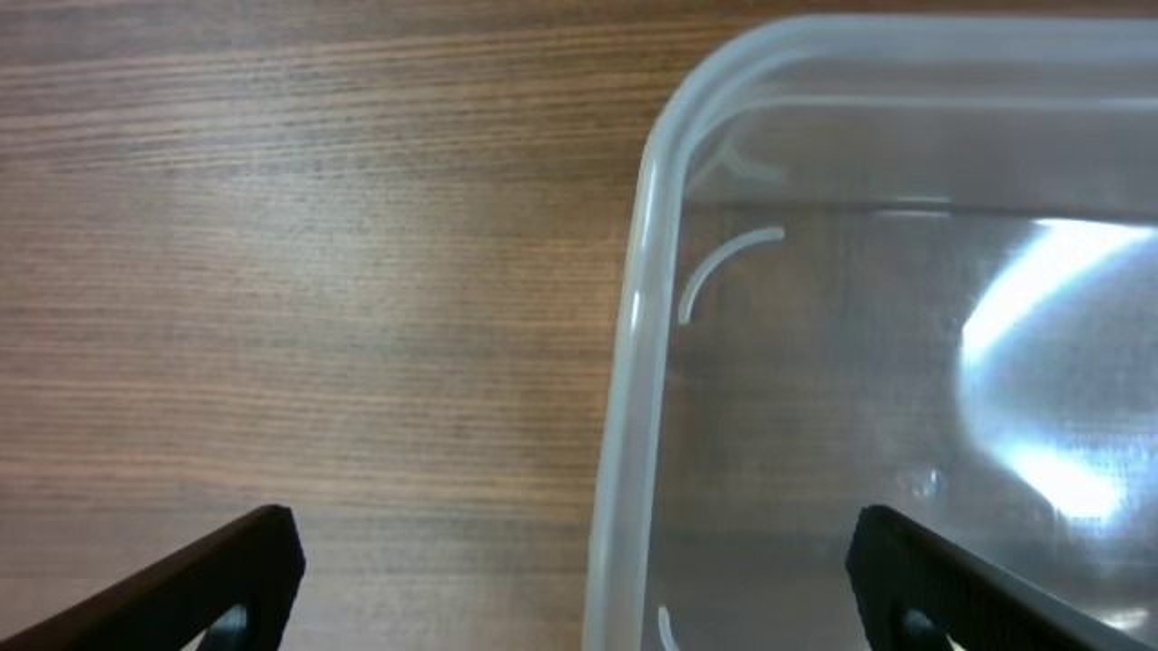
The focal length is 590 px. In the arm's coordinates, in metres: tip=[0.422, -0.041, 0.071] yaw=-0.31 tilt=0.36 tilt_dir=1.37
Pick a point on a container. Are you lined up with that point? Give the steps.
Container: at (887, 344)
Going straight down, the gripper lands at: (589, 413)
Gap right in the picture ≈ 0.087 m
Gap up in the picture ≈ 0.021 m
Picture right, in the arm's axes = (cos(yaw), sin(yaw)) = (cos(-0.31), sin(-0.31)) = (0.952, -0.305)
Picture up, in the arm's axes = (-sin(yaw), cos(yaw)) = (0.305, 0.952)
Move = gap right * picture right + gap up * picture up = 0.087 * (0.952, -0.305) + 0.021 * (0.305, 0.952) = (0.089, -0.007) m
Goal = tip + move = (0.422, -0.041) + (0.089, -0.007) = (0.511, -0.048) m
Length of the move = sqrt(0.089^2 + (-0.007)^2) = 0.089 m
Lined up (within 0.02 m)? 0.089 >= 0.02, so no
